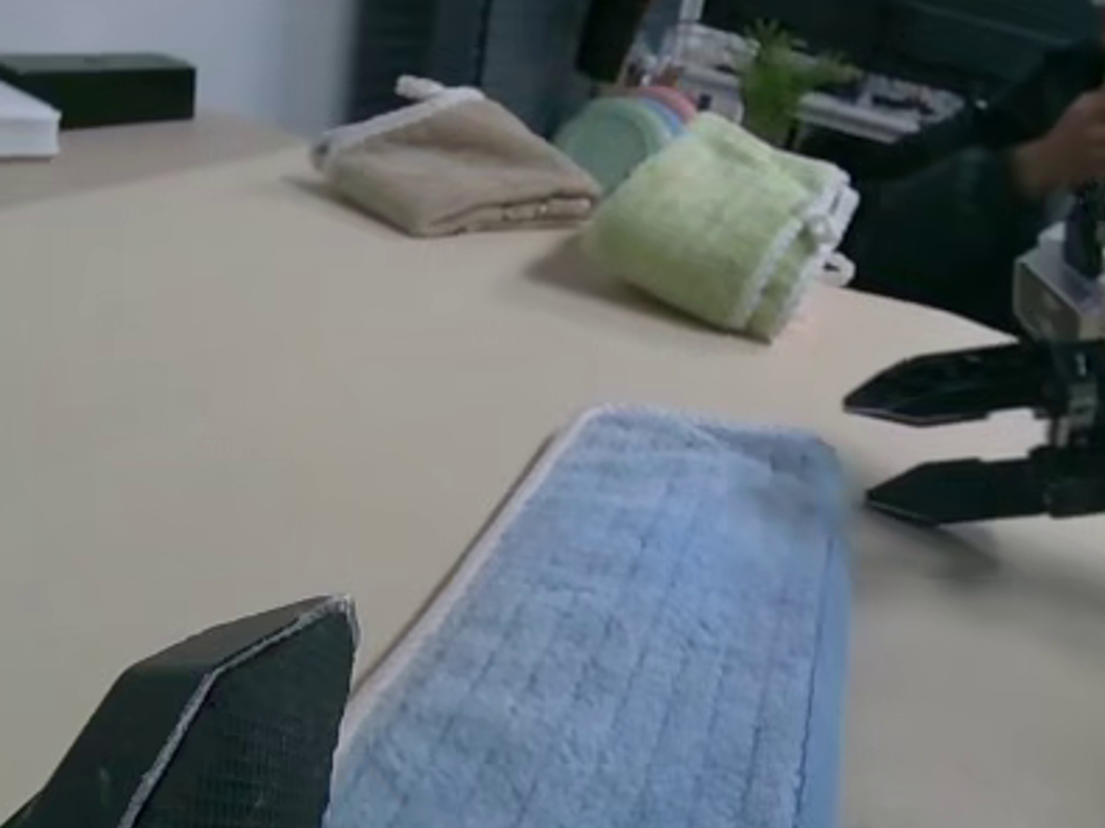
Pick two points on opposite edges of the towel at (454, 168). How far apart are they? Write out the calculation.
Actual span ≈ 14.2 cm
Endpoints: (368, 121), (559, 226)
Span in the image = √((559 − 368)² + (226 − 121)²) = 218 px
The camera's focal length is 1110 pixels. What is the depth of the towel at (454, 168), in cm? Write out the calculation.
Depth = focal length × actual span ÷ span in the image = 1110 × 14.2 ÷ 218 = 72.3 cm
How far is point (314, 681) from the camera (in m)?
0.093
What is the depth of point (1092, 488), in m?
0.399
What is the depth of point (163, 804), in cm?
6.6
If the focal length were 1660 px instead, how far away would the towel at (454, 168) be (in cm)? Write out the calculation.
Depth = focal length × actual span ÷ span in the image = 1660 × 14.2 ÷ 218 = 108.1 cm
